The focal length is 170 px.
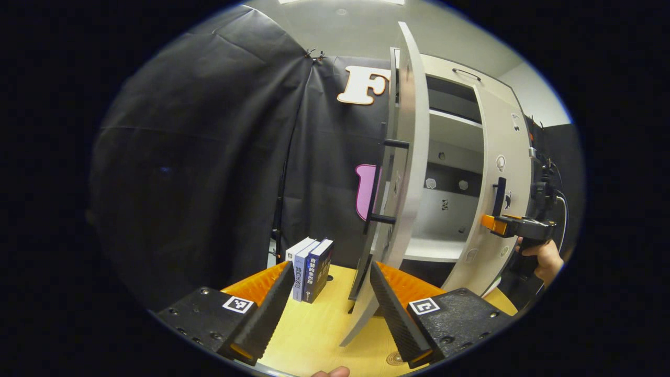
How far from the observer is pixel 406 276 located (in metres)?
0.106

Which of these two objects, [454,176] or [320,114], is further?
[320,114]

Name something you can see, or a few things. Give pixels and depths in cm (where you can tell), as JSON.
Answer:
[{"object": "counter", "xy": [324, 325]}, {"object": "cabinet", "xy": [450, 156], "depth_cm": 56.8}]

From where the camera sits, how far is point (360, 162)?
72.9 cm

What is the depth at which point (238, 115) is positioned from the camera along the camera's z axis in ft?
1.459

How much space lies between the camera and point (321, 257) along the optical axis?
18.73 inches

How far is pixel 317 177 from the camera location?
766mm

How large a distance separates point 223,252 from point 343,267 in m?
0.593

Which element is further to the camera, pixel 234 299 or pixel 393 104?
pixel 393 104

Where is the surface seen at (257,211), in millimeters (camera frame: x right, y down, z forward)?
(-317, 96, 641)

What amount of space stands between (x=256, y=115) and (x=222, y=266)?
0.708 metres

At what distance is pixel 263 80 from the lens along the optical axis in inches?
18.34

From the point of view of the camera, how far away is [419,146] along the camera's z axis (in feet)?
0.455

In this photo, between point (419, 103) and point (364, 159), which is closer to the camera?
point (419, 103)

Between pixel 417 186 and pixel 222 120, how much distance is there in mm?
566

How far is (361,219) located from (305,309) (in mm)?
510

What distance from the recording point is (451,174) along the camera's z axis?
1.875 feet

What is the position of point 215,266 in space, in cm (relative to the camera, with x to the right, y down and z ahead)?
(-49.0, 35.3, 49.5)
